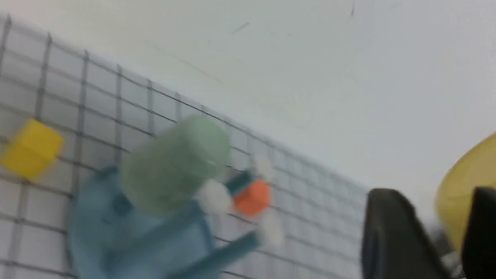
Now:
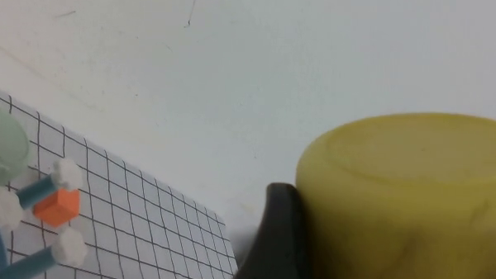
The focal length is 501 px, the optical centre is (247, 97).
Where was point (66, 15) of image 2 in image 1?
[244, 29]
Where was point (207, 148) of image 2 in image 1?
[380, 141]
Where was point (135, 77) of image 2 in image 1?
[306, 77]
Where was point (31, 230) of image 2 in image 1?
[230, 219]
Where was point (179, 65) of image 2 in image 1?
[347, 62]
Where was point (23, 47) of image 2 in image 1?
[211, 61]
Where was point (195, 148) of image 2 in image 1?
[368, 141]
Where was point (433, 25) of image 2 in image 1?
out of view
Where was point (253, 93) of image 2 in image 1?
[424, 83]
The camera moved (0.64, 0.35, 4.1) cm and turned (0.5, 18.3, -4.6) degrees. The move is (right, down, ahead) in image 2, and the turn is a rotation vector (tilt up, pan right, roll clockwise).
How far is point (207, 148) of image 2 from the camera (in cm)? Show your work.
Same point in image 1: (380, 141)
Lens distortion: small
With the camera's turn undone = (380, 141) rotated by (-0.5, -18.3, 4.6) degrees = (213, 148)
Disparity in x = 213 - 207 = 6 px, too small to triangulate
Depth ≈ 92.7 cm
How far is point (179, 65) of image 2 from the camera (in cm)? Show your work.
Same point in image 1: (347, 62)
Lens distortion: small
With the camera's turn undone = (347, 62) rotated by (-0.5, -18.3, 4.6) degrees = (188, 68)
Disparity in x = 188 - 179 = 9 px, too small to triangulate
Depth ≈ 75.0 cm
